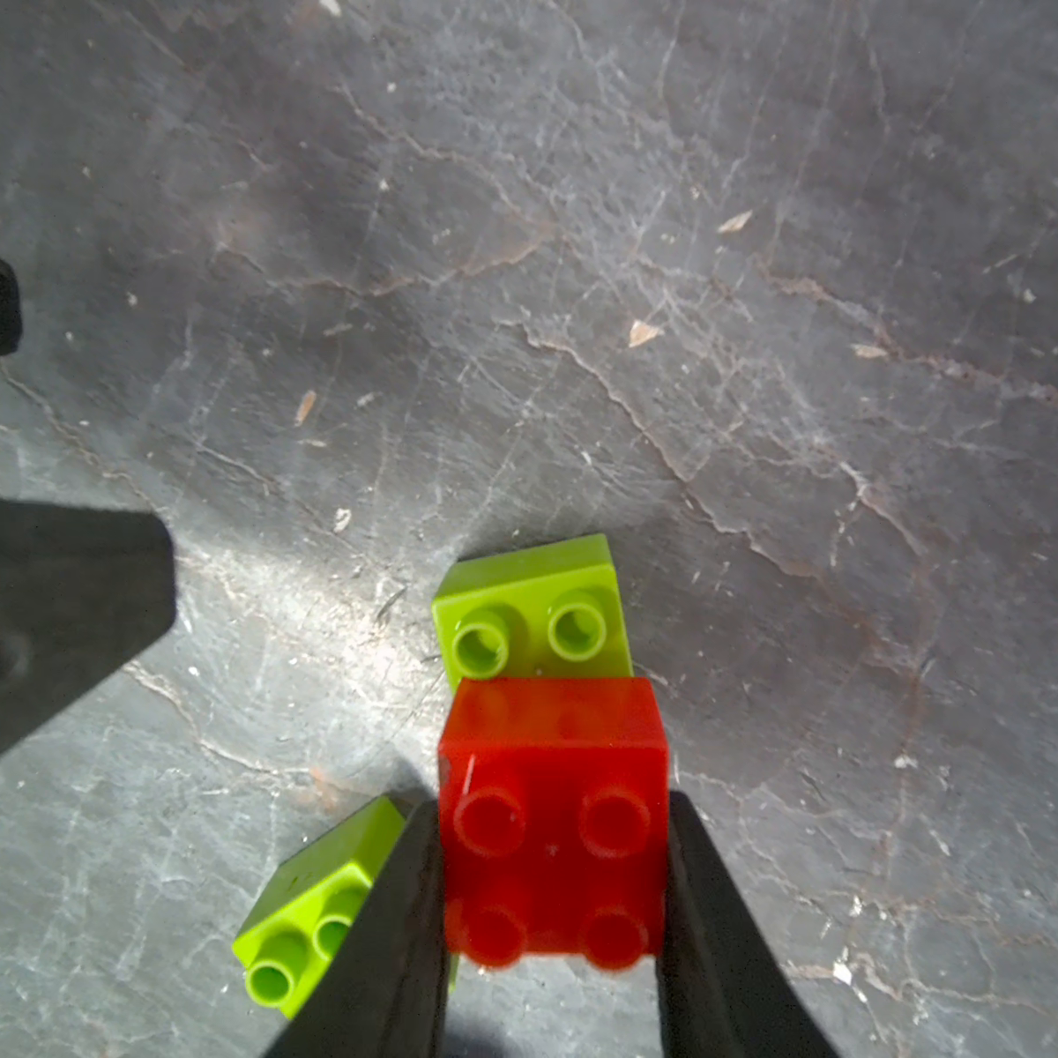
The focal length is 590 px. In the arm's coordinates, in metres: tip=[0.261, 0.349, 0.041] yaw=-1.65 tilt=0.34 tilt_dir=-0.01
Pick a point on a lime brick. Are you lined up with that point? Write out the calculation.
Lime brick: pixel (534, 606)
Going straight down, the gripper lands at: (551, 854)
Gap right in the image ≈ -0.004 m
Gap up in the image ≈ 0.035 m
Image right, in the arm's axes = (cos(yaw), sin(yaw)) = (cos(-1.65), sin(-1.65)) = (-0.079, -0.997)
Image up, in the arm's axes = (-sin(yaw), cos(yaw)) = (0.997, -0.079)
Move = gap right × image right + gap up × image up = -0.004 × (-0.079, -0.997) + 0.035 × (0.997, -0.079) = (0.035, 0.001) m
Goal = tip + move = (0.261, 0.349) + (0.035, 0.001) = (0.296, 0.350) m
Length of the move = √(0.035² + 0.001²) = 0.035 m
Lined up (within 0.02 m)? 0.035 ≥ 0.02, so no
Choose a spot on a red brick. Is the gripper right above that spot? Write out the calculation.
Red brick: pixel (551, 743)
Going straight down, the gripper lands at: (551, 854)
Gap right in the image ≈ -0.001 m
Gap up in the image ≈ 0.023 m
Image right, in the arm's axes = (cos(yaw), sin(yaw)) = (cos(-1.65), sin(-1.65)) = (-0.079, -0.997)
Image up, in the arm's axes = (-sin(yaw), cos(yaw)) = (0.997, -0.079)
Move = gap right × image right + gap up × image up = -0.001 × (-0.079, -0.997) + 0.023 × (0.997, -0.079) = (0.023, -0.001) m
Goal = tip + move = (0.261, 0.349) + (0.023, -0.001) = (0.284, 0.348) m
Length of the move = √(0.023² + (-0.001)²) = 0.023 m
Lined up (within 0.02 m)? 0.023 ≥ 0.02, so no
